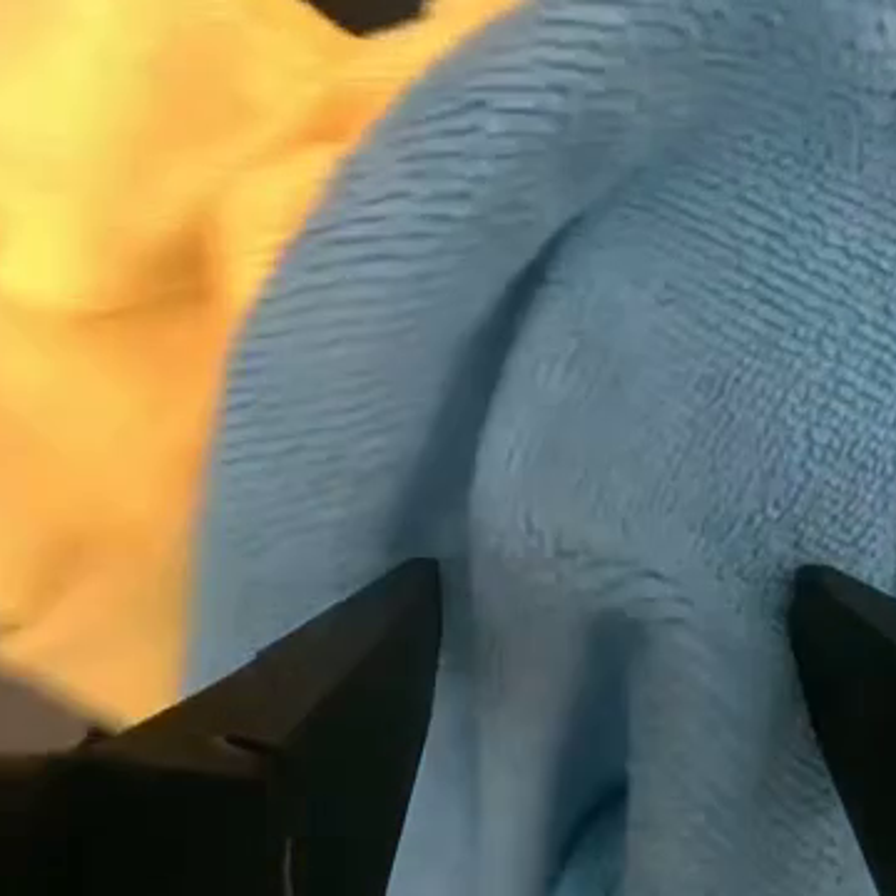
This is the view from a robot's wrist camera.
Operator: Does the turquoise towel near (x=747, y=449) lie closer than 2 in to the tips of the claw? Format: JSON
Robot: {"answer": true}
